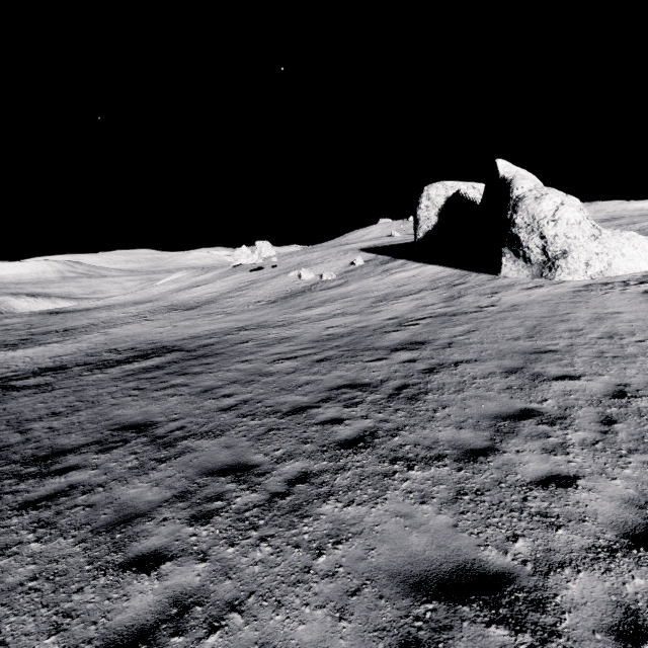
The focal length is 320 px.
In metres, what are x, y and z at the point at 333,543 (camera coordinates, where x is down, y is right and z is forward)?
(2.83, 0.12, 4.18)

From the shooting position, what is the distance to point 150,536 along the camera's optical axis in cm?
466

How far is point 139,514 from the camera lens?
202 inches

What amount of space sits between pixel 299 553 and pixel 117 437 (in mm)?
6303

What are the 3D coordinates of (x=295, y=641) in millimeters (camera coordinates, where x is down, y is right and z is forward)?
(3063, -278, 3127)

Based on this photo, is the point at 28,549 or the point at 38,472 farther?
the point at 38,472

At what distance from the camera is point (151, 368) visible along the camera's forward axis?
15.3 meters

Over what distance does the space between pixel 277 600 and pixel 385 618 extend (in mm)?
1156

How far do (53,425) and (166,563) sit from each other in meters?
8.05

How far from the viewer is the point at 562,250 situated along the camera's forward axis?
17.4 metres

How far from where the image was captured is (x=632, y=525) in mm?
3939

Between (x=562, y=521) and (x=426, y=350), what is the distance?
24.0 ft

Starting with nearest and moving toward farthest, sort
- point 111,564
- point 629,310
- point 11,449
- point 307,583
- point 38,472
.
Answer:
point 307,583
point 111,564
point 38,472
point 11,449
point 629,310

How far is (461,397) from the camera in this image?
766 centimetres

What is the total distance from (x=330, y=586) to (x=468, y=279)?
21.1 metres

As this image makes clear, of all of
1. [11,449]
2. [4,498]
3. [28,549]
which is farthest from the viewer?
[11,449]

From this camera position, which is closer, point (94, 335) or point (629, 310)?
point (629, 310)

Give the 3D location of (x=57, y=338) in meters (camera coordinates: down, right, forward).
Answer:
(1.45, -26.40, 32.06)

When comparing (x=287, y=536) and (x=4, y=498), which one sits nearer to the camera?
(x=287, y=536)

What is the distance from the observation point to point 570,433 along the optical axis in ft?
19.1

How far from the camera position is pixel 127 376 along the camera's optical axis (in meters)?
14.4

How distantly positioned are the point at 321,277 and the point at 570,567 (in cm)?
3631

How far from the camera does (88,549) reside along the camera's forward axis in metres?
4.55
